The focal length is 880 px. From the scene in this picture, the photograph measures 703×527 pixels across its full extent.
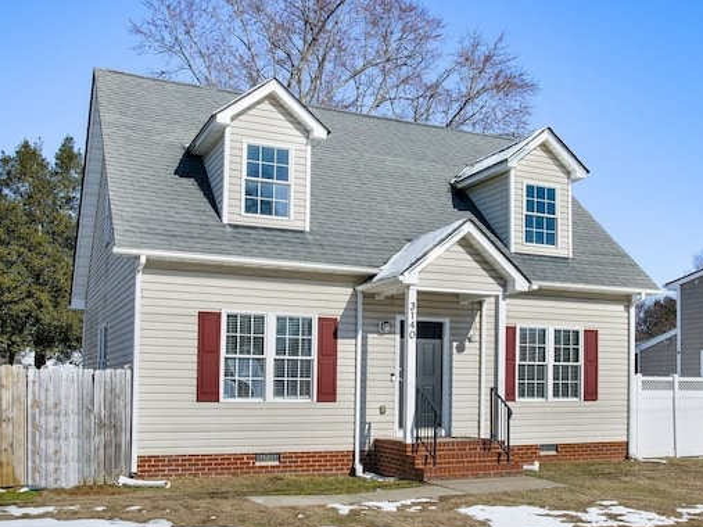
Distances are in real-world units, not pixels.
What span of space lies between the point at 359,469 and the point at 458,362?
8.79 ft

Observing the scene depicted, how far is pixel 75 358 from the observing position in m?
40.1

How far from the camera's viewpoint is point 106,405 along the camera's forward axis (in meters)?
13.1

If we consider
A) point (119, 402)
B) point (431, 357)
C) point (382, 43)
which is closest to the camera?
point (119, 402)

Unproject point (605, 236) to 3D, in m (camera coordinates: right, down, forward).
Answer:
(5.45, -0.58, 18.85)

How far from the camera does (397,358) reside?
15312 mm

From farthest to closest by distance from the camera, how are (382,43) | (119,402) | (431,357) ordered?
1. (382,43)
2. (431,357)
3. (119,402)

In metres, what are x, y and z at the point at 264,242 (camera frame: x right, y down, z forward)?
(-1.45, -0.36, 14.67)

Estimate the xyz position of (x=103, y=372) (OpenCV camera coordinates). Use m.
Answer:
(-3.70, 1.62, 13.19)

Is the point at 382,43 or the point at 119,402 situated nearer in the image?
the point at 119,402

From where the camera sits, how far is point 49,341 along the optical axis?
124 ft

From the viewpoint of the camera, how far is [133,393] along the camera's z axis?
1334 cm

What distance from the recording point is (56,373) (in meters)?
12.8

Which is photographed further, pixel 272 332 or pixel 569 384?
pixel 569 384

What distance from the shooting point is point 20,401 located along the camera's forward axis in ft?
41.3

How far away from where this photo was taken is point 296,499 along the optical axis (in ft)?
38.2

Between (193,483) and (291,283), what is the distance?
3558mm

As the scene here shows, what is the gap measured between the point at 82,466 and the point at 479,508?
5753 millimetres

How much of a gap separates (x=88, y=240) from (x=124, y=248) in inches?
294

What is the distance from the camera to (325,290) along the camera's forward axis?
14899 millimetres

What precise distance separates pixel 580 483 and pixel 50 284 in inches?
1145

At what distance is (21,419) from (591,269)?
10.8m

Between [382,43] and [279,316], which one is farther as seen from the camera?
[382,43]
